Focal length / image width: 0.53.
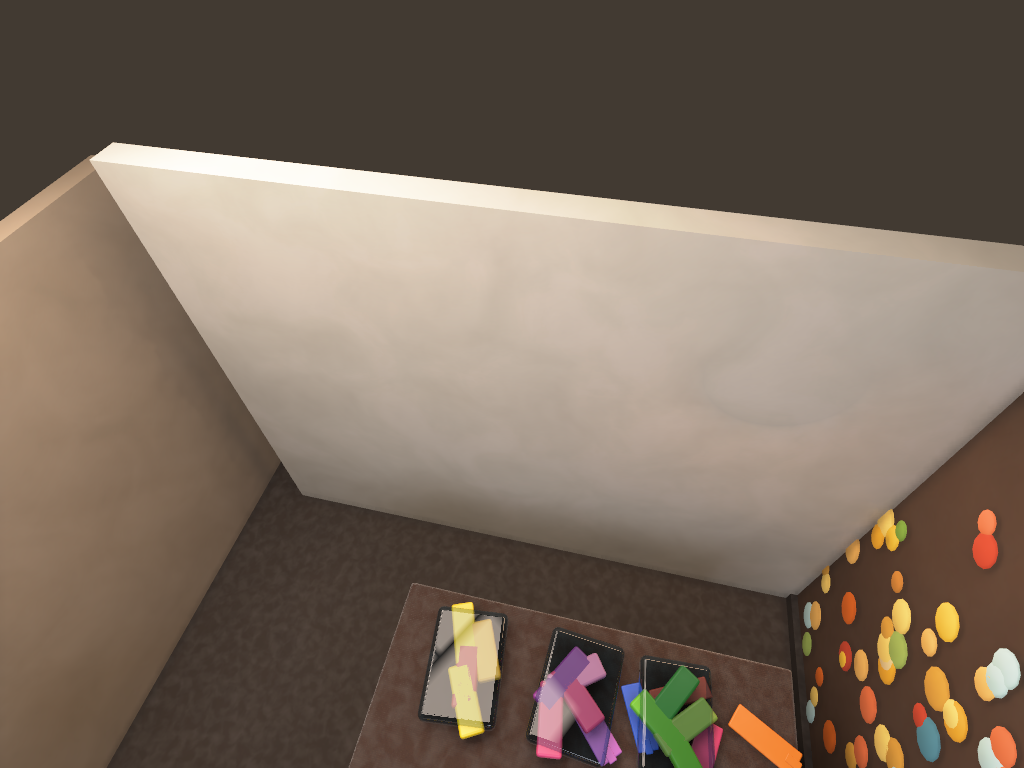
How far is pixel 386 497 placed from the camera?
2.839 meters

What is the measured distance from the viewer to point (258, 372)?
220.6 cm

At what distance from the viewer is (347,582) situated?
2757 millimetres

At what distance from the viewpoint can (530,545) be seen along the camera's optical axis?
2.864 m

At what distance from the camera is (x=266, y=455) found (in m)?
3.051

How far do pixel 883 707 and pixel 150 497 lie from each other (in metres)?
2.783

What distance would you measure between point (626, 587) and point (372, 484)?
1.343m

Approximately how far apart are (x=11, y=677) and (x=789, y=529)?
9.118 feet

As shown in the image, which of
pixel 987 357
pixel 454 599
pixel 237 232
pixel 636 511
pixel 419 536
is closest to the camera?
pixel 987 357

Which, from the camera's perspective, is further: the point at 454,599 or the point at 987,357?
the point at 454,599

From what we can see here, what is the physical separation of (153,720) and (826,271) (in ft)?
9.980

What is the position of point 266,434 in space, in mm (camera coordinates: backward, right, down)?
(-2605, -1145, 236)

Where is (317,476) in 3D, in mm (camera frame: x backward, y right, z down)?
(-2835, -988, 470)

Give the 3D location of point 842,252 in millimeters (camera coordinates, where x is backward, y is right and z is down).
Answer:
(-1259, 745, -296)

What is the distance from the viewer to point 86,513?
6.546ft

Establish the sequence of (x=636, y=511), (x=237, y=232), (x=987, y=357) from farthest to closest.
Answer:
(x=636, y=511), (x=237, y=232), (x=987, y=357)

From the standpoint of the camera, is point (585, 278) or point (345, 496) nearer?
point (585, 278)

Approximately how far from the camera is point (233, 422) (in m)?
2.724

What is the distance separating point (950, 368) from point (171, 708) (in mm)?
3137

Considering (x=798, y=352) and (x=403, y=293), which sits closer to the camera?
(x=798, y=352)

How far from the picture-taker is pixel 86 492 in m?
1.981

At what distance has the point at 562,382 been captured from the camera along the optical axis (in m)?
1.829

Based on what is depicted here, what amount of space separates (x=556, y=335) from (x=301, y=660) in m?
1.974
